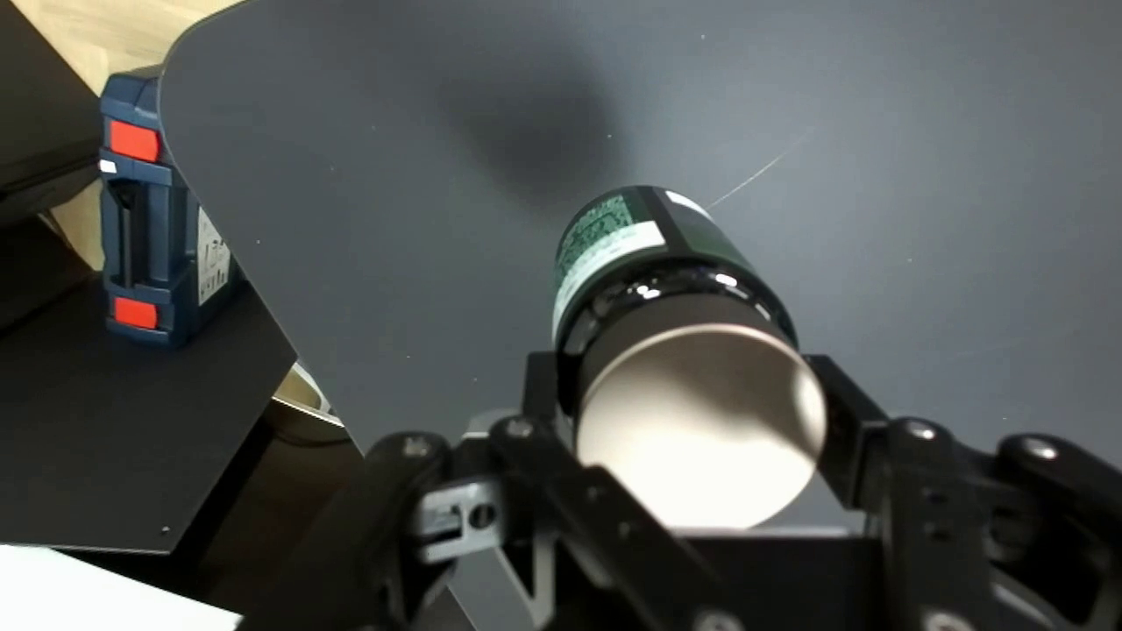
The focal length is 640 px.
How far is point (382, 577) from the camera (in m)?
0.09
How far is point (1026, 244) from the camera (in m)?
0.34
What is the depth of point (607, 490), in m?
0.10
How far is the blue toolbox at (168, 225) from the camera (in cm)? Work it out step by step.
Physical size ≈ 37.8 cm
Endpoints: (155, 66), (179, 345)
Size in the image = √((179 − 155)² + (345 − 66)²) = 280 px
Depth = focal length × physical size / size in the image = 640 × 37.8 / 280 = 86.4 cm
